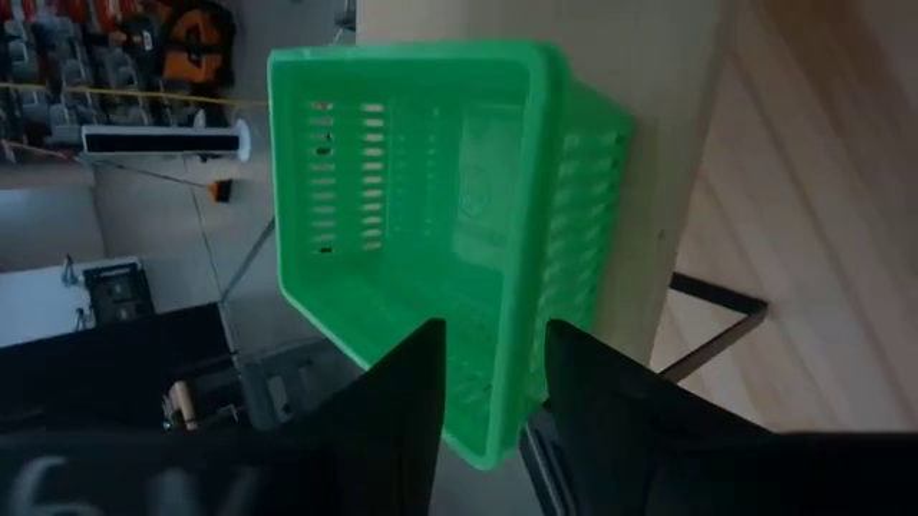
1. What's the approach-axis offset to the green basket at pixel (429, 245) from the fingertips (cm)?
Still 12.0 centimeters.
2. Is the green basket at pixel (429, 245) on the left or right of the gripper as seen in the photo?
Left, no doubt.
